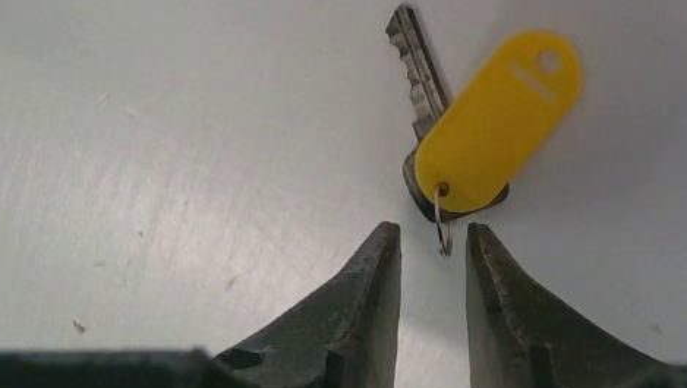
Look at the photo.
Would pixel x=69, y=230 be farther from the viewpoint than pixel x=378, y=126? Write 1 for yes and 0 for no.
1

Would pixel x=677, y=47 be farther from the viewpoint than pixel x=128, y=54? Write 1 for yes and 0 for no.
0

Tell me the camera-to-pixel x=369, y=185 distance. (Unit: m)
0.159

